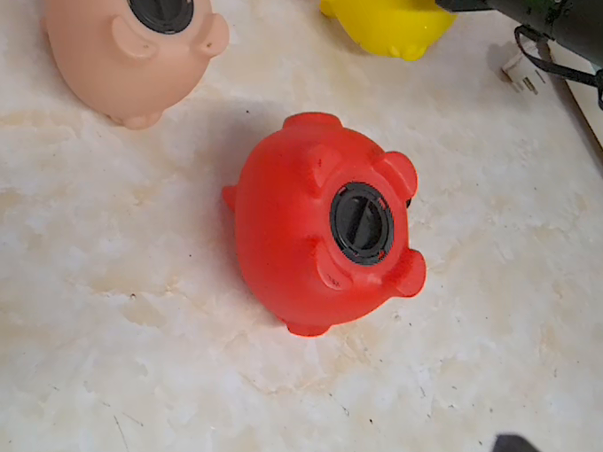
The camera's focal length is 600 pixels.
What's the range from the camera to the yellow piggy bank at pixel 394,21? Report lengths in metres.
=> approximately 0.461 m
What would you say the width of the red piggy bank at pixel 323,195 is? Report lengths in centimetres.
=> approximately 11.3 cm
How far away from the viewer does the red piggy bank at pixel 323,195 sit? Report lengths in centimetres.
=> approximately 31.9 cm
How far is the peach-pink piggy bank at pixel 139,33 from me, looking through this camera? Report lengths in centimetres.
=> approximately 32.8 cm
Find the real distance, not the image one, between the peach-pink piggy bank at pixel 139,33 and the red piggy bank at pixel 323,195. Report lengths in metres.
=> approximately 0.130 m
